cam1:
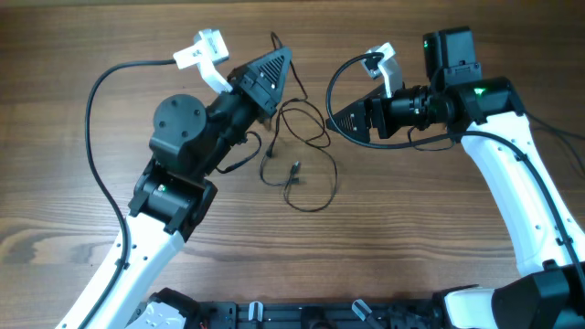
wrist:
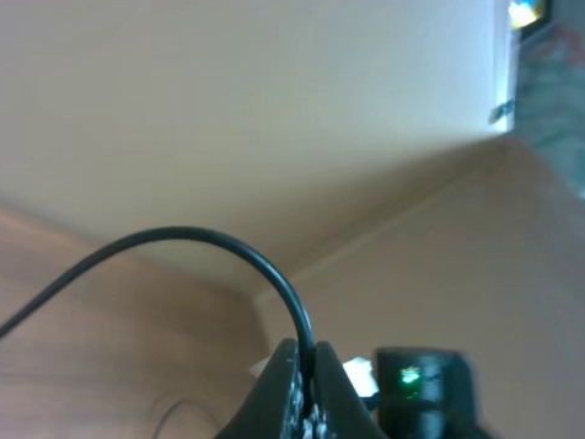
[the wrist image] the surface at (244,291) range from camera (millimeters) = 1047
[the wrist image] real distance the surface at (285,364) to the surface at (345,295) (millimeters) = 935
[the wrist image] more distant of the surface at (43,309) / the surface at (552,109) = surface at (552,109)
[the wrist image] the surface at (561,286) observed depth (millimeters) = 778
